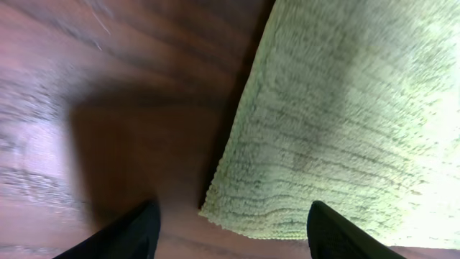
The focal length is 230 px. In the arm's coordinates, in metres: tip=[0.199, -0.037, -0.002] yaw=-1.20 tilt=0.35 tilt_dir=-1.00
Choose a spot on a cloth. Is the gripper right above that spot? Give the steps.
Cloth: pixel (343, 140)
Spot straight below the gripper: (222, 199)
Error right in the image ~ 0.063 m
Error up in the image ~ 0.018 m
Image right, in the arm's axes = (cos(yaw), sin(yaw)) = (cos(-1.20), sin(-1.20)) = (0.362, -0.932)
Image up, in the arm's axes = (-sin(yaw), cos(yaw)) = (0.932, 0.362)
Move = error right * image right + error up * image up = 0.063 * (0.362, -0.932) + 0.018 * (0.932, 0.362) = (0.040, -0.052) m
Goal = tip + move = (0.199, -0.037) + (0.040, -0.052) = (0.239, -0.089) m
Length of the move = sqrt(0.040**2 + (-0.052)**2) = 0.066 m
Lined up (within 0.02 m)? 0.066 >= 0.02, so no
